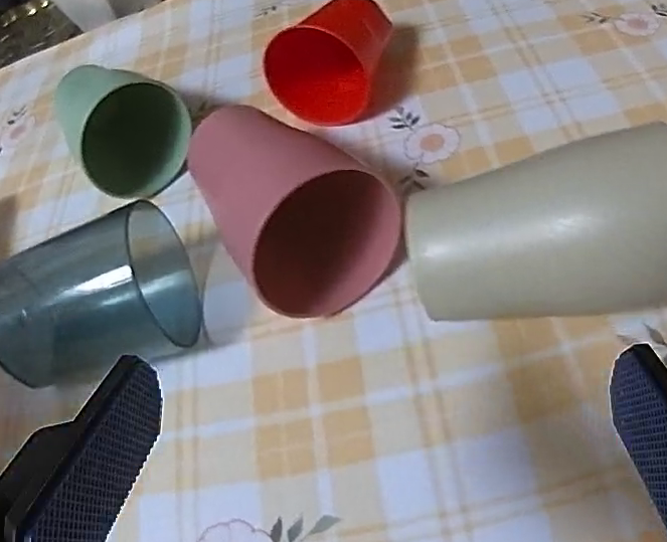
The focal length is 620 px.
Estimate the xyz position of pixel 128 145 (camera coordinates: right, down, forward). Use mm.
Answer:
(-129, -76, 369)

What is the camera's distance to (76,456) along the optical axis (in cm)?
8.6

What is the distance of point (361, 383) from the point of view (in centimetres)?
25.5

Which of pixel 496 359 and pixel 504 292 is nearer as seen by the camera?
pixel 504 292

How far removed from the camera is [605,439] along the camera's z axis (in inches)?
8.31

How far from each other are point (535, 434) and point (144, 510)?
0.163 meters

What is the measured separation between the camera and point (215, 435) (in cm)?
25.8

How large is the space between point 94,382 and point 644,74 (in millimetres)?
344

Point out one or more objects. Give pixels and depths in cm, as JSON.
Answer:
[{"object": "tablecloth", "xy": [492, 489], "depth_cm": 21.4}]

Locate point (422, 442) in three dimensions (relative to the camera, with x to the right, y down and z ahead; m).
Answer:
(0.033, 0.067, 0.233)

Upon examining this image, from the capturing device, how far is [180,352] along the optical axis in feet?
0.951

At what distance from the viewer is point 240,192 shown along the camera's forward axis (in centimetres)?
24.9

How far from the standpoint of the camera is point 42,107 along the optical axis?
48.0cm

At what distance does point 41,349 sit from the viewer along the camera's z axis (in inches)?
10.13

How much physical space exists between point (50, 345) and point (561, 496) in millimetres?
218

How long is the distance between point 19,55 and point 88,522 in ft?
2.300

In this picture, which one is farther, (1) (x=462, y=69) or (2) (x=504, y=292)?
(1) (x=462, y=69)
